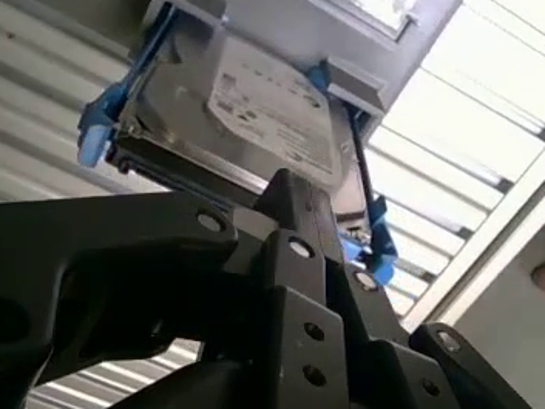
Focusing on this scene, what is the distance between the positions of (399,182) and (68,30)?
0.691 ft

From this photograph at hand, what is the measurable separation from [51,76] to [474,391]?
1.009 ft

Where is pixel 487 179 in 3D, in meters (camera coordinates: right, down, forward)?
(0.133, -0.015, 0.378)

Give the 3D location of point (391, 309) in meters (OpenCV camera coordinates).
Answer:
(0.023, 0.021, 0.119)

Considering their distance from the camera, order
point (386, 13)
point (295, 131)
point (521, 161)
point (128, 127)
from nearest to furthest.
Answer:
point (128, 127)
point (295, 131)
point (386, 13)
point (521, 161)

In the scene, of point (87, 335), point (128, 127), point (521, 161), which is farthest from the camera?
point (521, 161)

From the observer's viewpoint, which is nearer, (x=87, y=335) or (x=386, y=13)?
(x=87, y=335)

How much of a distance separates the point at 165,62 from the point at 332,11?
10.7cm

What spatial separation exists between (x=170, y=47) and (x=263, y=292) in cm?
18.3

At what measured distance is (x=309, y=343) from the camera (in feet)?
0.287

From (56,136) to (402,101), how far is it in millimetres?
204

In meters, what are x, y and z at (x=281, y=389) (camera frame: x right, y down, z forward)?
(0.001, 0.023, 0.075)

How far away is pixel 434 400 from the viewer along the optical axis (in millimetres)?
87

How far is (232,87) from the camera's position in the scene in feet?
0.848

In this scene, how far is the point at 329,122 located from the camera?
0.939 ft

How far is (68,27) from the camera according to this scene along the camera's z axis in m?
0.332

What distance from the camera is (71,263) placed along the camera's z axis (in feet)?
0.279

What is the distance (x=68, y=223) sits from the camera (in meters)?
0.092

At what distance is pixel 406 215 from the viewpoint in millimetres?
390

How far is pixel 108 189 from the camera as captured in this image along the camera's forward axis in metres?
0.381

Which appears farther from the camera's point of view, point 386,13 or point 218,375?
point 386,13

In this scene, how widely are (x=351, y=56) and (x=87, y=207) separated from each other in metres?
0.257

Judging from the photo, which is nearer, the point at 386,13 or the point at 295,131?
the point at 295,131
